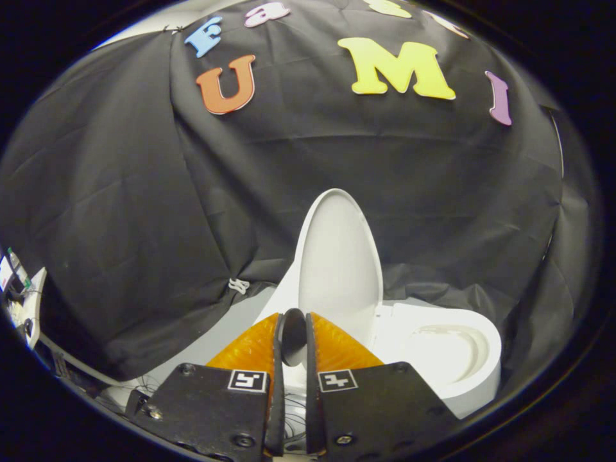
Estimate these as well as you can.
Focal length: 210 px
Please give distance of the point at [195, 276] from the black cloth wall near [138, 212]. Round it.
I get 54 cm.
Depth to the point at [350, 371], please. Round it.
About 7 cm.
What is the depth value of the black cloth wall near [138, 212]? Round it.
72 cm.
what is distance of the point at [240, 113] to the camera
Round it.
Roughly 79 cm from the viewpoint.
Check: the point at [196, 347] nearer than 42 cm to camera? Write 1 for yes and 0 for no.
0
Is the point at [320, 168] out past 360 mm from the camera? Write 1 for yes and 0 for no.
1
